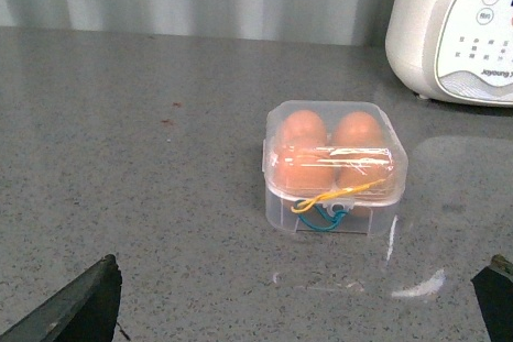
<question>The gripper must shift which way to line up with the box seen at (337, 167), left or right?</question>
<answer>Confirmed: right.</answer>
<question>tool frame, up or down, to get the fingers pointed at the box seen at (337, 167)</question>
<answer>Move the gripper down.</answer>
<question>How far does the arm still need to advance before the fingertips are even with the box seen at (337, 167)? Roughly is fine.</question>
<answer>Estimated 7in.</answer>
